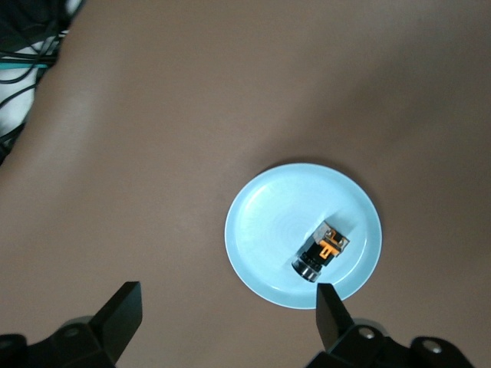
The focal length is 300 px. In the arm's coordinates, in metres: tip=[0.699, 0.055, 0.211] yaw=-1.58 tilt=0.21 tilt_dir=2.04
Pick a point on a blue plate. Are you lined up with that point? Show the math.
Blue plate: pixel (280, 207)
Where the gripper would land: (270, 207)
Gap right in the image ≈ 0.012 m
Gap up in the image ≈ 0.000 m
Image right, in the arm's axes = (cos(yaw), sin(yaw)) = (cos(-1.58), sin(-1.58)) = (-0.009, -1.000)
Image up, in the arm's axes = (-sin(yaw), cos(yaw)) = (1.000, -0.009)
Move = gap right · image right + gap up · image up = 0.012 · (-0.009, -1.000) + 0.000 · (1.000, -0.009) = (0.000, -0.012) m
New position = tip + move = (0.699, 0.055) + (0.000, -0.012) = (0.699, 0.043) m
Distance to move = √(0.000² + (-0.012)²) = 0.012 m
Lined up (within 0.02 m)? 0.012 < 0.02, so yes
